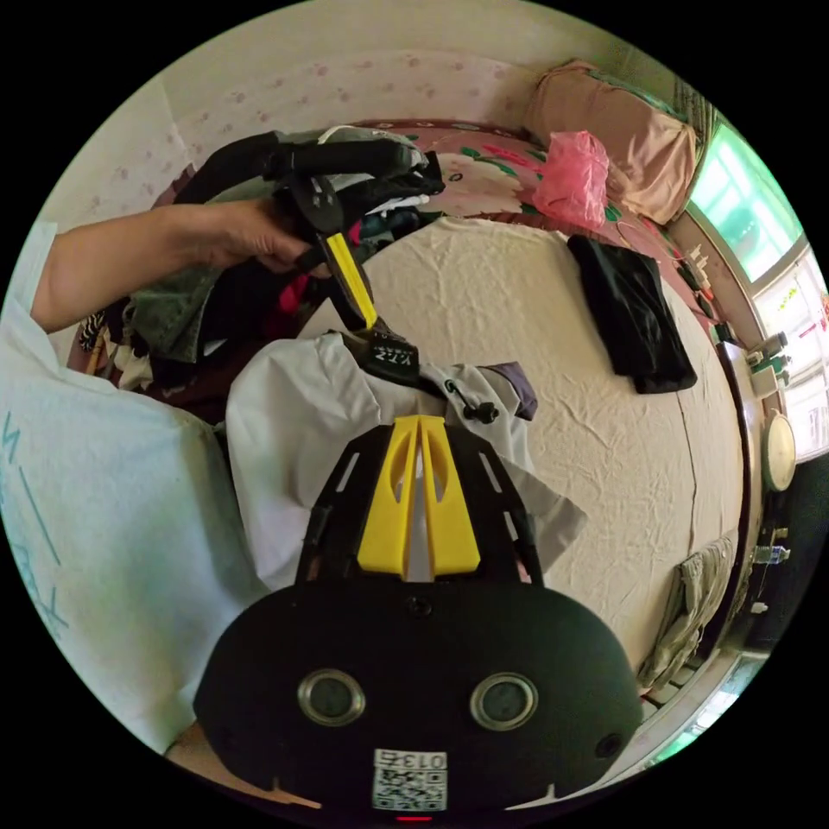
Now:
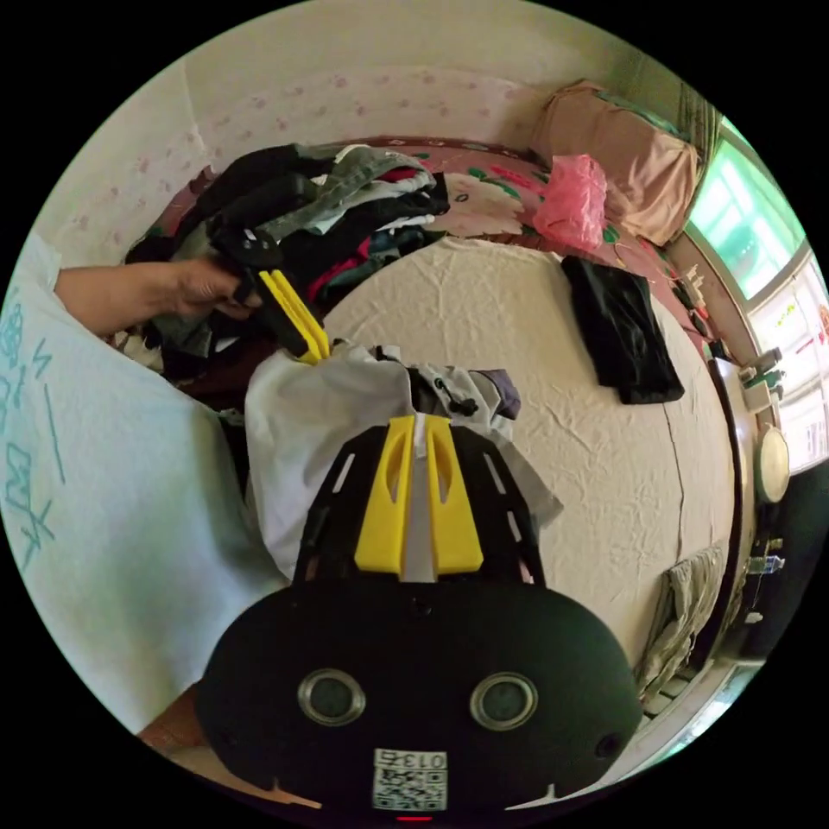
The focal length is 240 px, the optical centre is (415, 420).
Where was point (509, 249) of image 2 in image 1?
[511, 228]
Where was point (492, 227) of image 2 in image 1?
[491, 206]
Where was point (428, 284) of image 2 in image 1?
[427, 269]
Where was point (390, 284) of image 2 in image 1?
[386, 270]
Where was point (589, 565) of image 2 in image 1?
[604, 564]
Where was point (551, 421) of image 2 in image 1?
[566, 416]
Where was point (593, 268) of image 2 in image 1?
[602, 249]
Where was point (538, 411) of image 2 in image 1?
[552, 406]
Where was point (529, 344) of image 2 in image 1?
[540, 332]
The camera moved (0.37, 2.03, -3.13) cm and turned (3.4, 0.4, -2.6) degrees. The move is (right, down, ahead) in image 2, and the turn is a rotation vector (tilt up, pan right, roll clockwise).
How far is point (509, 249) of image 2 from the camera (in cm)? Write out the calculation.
In image 1: (511, 228)
Lens distortion: too large to triangulate
Depth by eye ≈ 43.3 cm
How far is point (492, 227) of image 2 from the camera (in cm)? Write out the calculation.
In image 1: (491, 206)
Lens distortion: too large to triangulate
Depth by eye ≈ 59.8 cm
